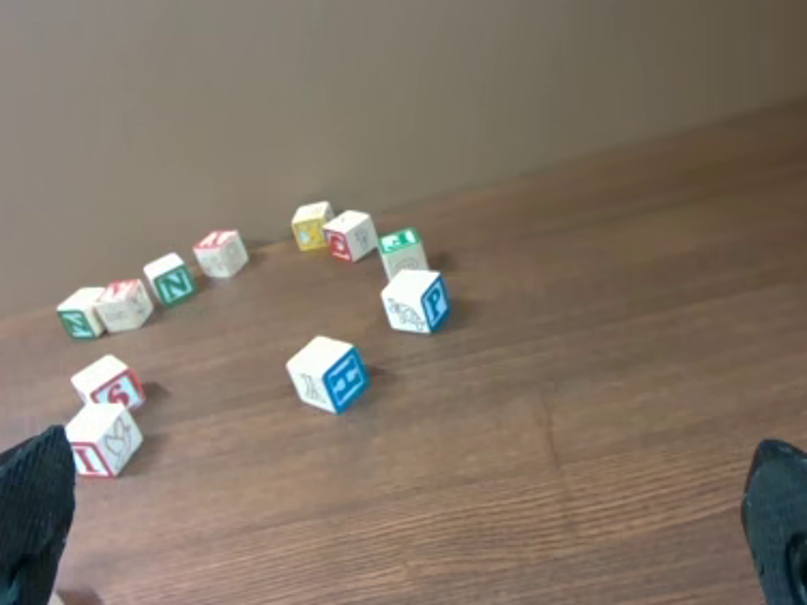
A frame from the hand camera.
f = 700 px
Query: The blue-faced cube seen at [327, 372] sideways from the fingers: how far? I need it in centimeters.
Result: Left 4.8 cm
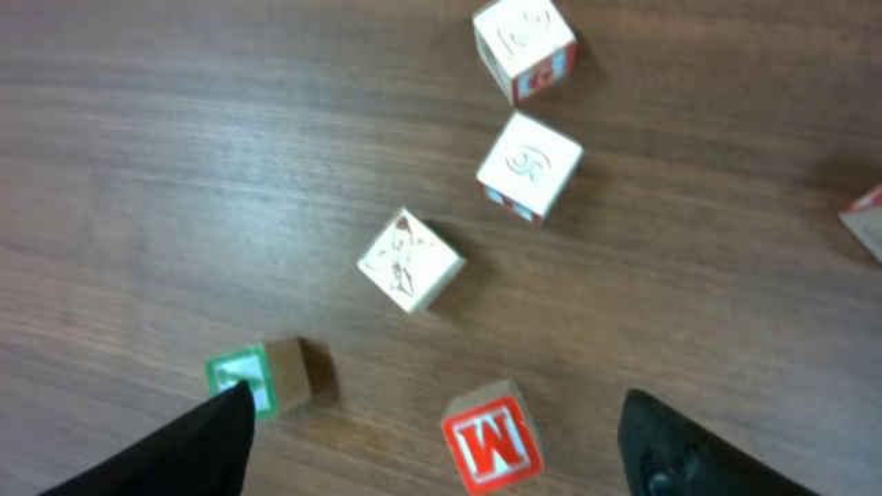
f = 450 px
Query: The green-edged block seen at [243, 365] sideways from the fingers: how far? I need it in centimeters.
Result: Left 7.9 cm
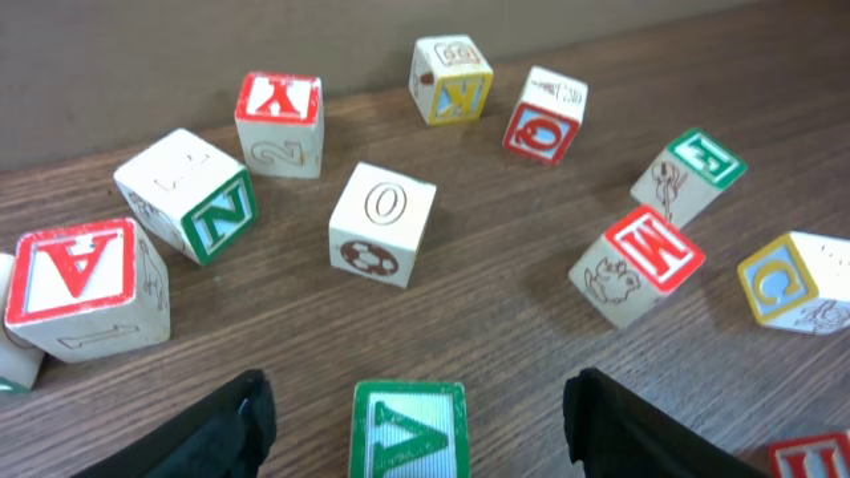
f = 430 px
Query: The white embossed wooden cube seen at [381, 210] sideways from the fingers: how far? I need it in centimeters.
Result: Left 1.5 cm
